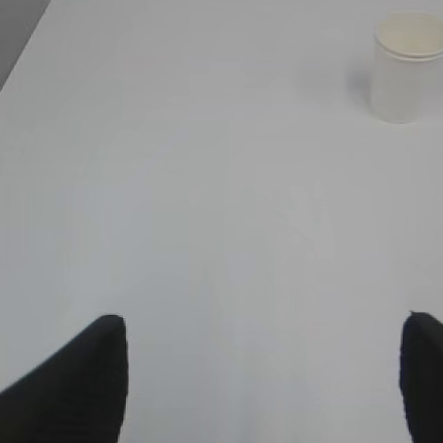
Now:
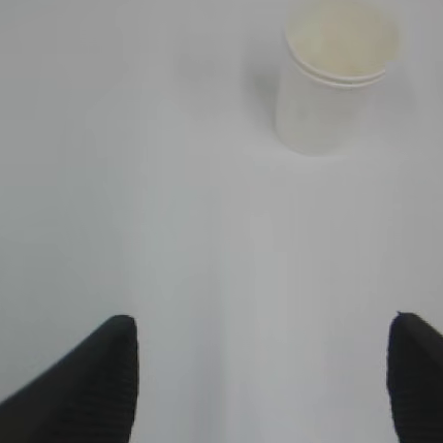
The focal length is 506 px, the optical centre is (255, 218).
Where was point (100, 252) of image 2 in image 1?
[254, 176]
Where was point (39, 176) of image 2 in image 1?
[214, 135]
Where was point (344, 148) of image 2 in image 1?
[420, 118]
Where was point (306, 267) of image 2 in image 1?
[393, 188]
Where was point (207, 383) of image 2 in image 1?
[326, 248]
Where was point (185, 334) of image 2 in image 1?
[311, 221]
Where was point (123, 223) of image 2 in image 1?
[267, 161]
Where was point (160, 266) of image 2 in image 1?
[293, 185]
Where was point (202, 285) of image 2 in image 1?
[321, 196]
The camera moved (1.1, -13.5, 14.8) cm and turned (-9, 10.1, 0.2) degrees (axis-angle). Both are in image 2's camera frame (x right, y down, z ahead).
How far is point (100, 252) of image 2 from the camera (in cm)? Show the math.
Same point in image 1: (254, 176)
Lens distortion: small
With the camera's turn undone = (254, 176) rotated by (9, -10.1, -0.2) degrees = (162, 93)
Disparity in y = 93 − 252 = -159 px
Pixels from centre = 93 − 218 = -125 px
Depth = (focal length × move down − pixels from centre × move ahead) ÷ disparity = (506 × (-13.5) − (-125) × 14.8) ÷ (-159) = (-6831 − (-1850)) ÷ (-159) = -4981 ÷ (-159) = 31.3 cm
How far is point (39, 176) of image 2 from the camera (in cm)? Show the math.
Same point in image 1: (214, 135)
Lens distortion: small
With the camera's turn undone = (214, 135) rotated by (9, -10.1, -0.2) degrees = (118, 47)
Disparity in y = 47 − 176 = -129 px
Pixels from centre = 47 − 218 = -171 px
Depth = (focal length × move down − pixels from centre × move ahead) ÷ disparity = (506 × (-13.5) − (-171) × 14.8) ÷ (-129) = (-6831 − (-2530.8)) ÷ (-129) = -4300.2 ÷ (-129) = 33.3 cm
